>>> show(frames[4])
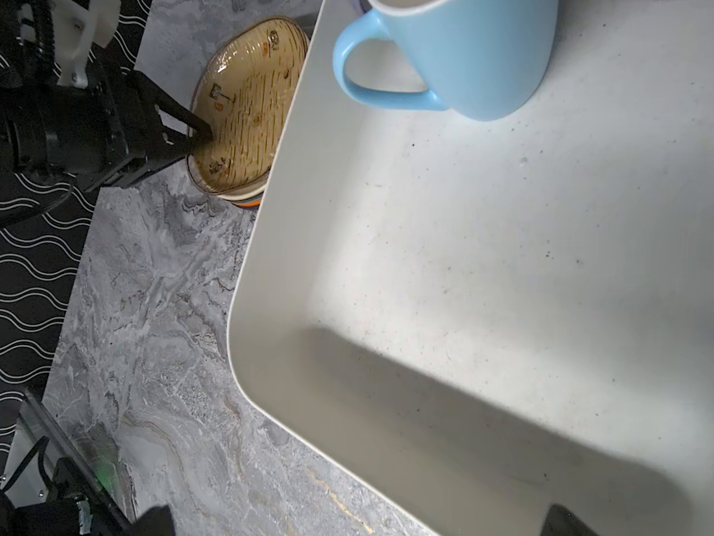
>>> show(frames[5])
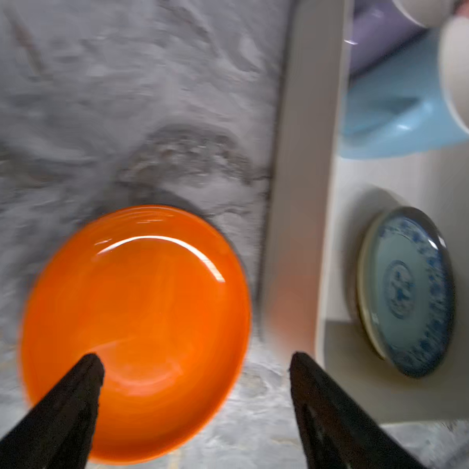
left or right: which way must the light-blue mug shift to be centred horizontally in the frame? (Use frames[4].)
left
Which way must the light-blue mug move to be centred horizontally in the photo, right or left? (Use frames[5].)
left
